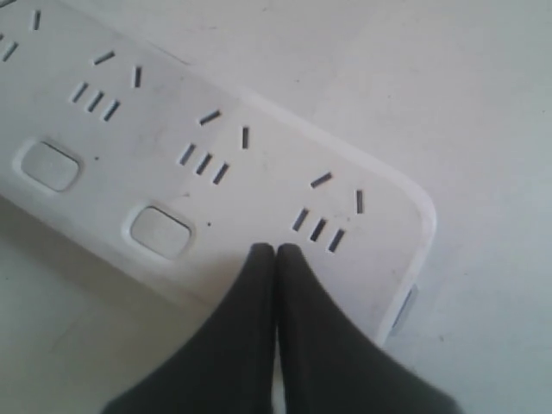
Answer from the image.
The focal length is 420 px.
(1) gripper has to go right for the white power strip?
Solution: no
(2) Along the approach direction, how far must the gripper still advance to reach the white power strip? No need to be exact. Reply in plain English.
Solution: 0.02 metres along the approach axis.
(3) Vertically, in the gripper's view, how far is the white power strip from the jaws' center line? No need to be exact. Reply in plain English.
Solution: You need 0.03 metres up.
